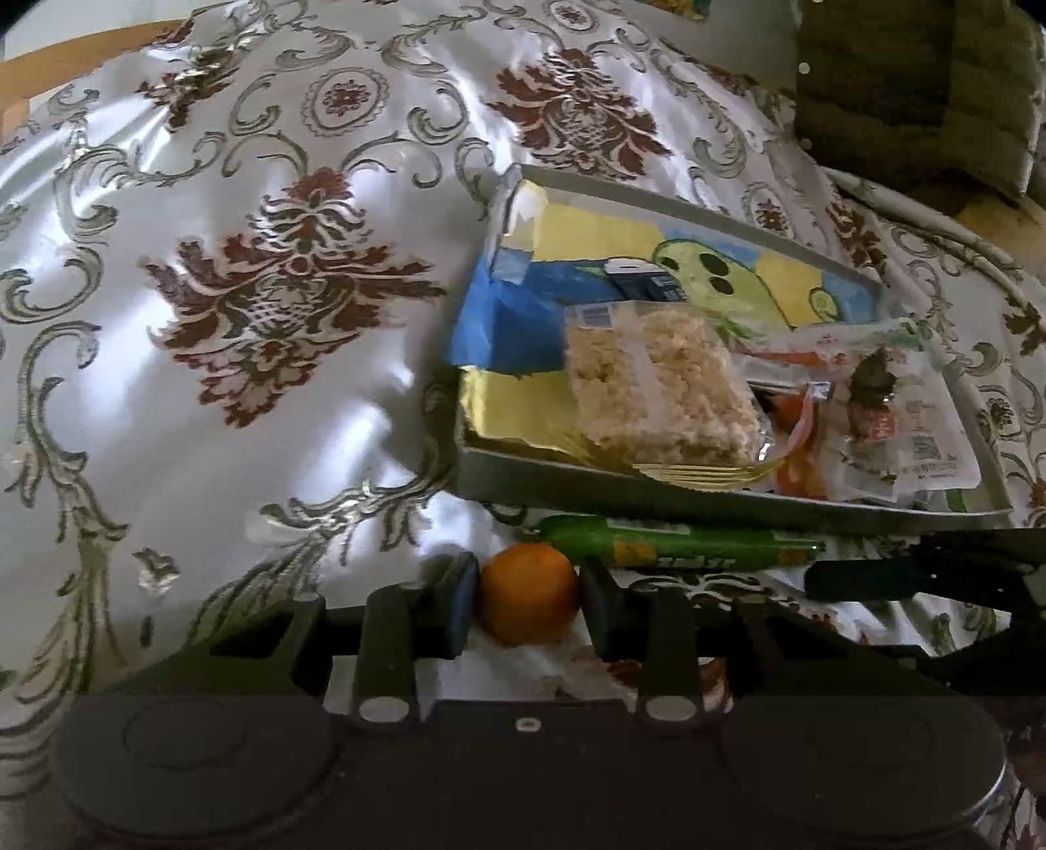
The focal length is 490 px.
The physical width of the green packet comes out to 1.8 cm.
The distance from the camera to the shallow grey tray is 17.2 cm.
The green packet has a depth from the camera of 17.8 cm.
